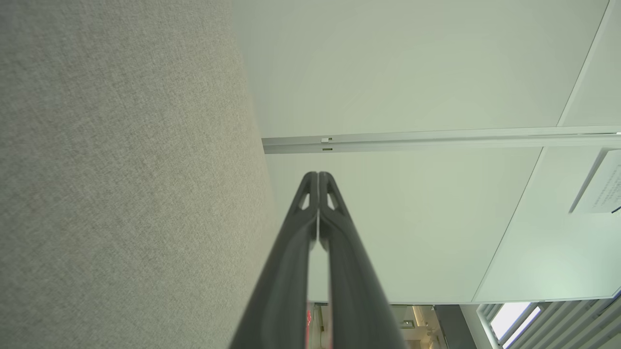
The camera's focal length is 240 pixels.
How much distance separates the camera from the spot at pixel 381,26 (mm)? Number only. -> 621
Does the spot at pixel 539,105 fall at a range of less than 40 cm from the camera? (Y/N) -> N
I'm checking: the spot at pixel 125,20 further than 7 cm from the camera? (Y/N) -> Y
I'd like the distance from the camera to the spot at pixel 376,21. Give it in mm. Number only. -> 615
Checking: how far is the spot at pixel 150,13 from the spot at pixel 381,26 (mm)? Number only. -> 595
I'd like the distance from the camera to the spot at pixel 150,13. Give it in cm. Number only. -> 18.2
